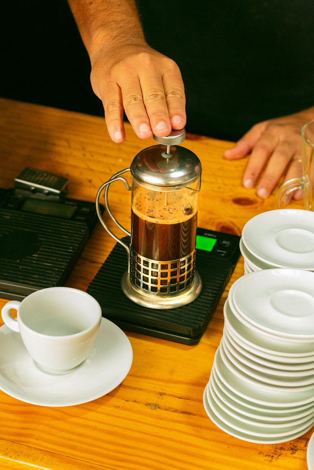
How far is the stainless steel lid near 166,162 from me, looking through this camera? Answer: 81.0 cm.
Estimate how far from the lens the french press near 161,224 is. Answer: 82.4 cm.
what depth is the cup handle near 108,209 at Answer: 86.5 cm.
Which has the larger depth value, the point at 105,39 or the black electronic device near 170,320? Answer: The point at 105,39.
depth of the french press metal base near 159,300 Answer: 86.3 cm.
